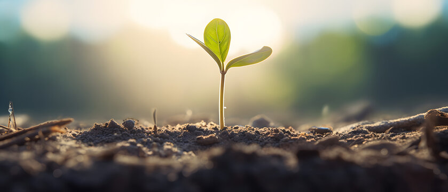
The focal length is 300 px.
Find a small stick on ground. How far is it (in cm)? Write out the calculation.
Position in the image: (13, 116)
Opposite edges: (10, 101), (16, 130)
Size in the image = sqrt((16 - 10)^2 + (130 - 101)^2) = 30 px
Actual size: about 1.5 cm
Distance = focal length * actual size / size in the image = 300 * 1.5 / 30 = 15.0 cm
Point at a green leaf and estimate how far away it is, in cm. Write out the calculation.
Position in the image: (218, 38)
Opposite edges: (214, 19), (223, 65)
Size in the image = sqrt((223 - 214)^2 + (65 - 19)^2) = 47 px
Actual size: about 2.8 cm
Distance = focal length * actual size / size in the image = 300 * 2.8 / 47 = 17.9 cm
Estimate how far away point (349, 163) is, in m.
0.085
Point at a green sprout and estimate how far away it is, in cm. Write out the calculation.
Position in the image: (221, 50)
Opposite edges: (217, 18), (223, 127)
Size in the image = sqrt((223 - 217)^2 + (127 - 18)^2) = 109 px
Actual size: about 6.4 cm
Distance = focal length * actual size / size in the image = 300 * 6.4 / 109 = 17.6 cm
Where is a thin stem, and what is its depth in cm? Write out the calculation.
Position in the image: (221, 102)
Opposite edges: (221, 129), (222, 72)
Size in the image = sqrt((222 - 221)^2 + (129 - 72)^2) = 57 px
Actual size: about 3.3 cm
Distance = focal length * actual size / size in the image = 300 * 3.3 / 57 = 17.4 cm
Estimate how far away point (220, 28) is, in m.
0.174
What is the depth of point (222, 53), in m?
0.180
